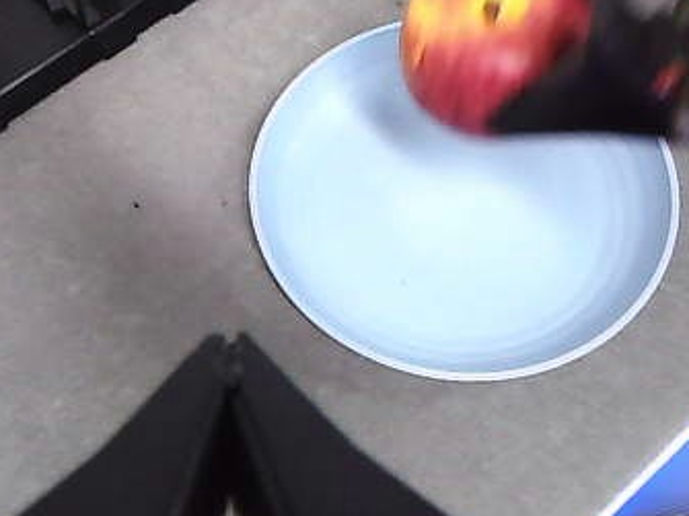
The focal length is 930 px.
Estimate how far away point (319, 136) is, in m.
0.495
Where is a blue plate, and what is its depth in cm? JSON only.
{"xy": [461, 258], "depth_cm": 45.1}
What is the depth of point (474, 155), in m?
0.477
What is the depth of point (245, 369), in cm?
11.7
